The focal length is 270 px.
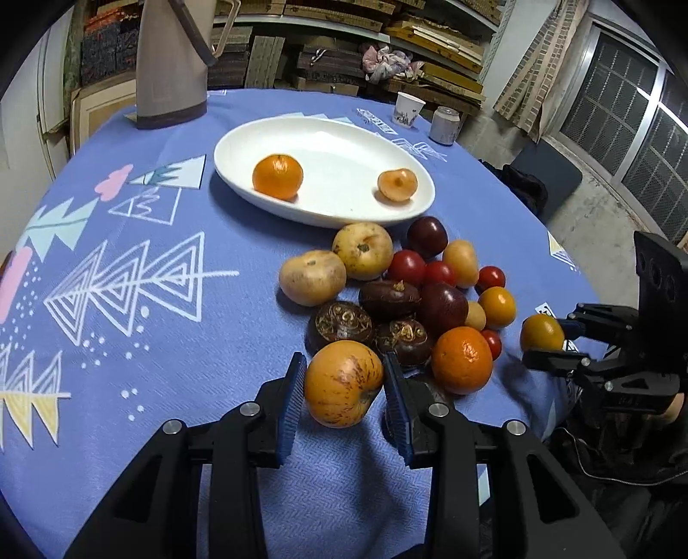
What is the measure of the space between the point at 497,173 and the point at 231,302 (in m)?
1.46

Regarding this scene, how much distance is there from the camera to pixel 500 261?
290 mm

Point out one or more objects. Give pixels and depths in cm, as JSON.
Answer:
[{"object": "speckled orange-yellow fruit", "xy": [343, 383], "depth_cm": 10.1}, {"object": "blue-clothed worktop", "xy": [129, 267], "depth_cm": 16.2}, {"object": "pale orange fruit", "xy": [398, 185], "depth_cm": 25.8}, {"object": "white oval plate", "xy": [327, 129], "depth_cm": 34.5}, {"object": "mandarin", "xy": [277, 176], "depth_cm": 21.0}]

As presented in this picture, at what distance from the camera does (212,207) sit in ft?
0.73

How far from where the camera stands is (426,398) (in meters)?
0.09

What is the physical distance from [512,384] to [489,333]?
0.172ft

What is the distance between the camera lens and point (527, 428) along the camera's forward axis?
61 millimetres

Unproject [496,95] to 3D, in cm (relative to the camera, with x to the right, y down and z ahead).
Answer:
(101.9, -132.6, 118.4)

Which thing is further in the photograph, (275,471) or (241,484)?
(275,471)

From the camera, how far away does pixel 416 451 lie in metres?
0.06

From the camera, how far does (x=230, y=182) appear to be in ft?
0.64

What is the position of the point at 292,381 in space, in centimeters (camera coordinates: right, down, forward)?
(-2.0, 3.4, 9.7)

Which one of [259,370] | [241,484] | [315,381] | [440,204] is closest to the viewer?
[241,484]

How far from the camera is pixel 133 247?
173 mm

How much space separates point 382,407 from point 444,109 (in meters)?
0.65

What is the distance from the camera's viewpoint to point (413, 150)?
44.7 cm

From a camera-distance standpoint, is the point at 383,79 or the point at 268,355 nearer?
the point at 268,355

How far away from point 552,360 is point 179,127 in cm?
59.4
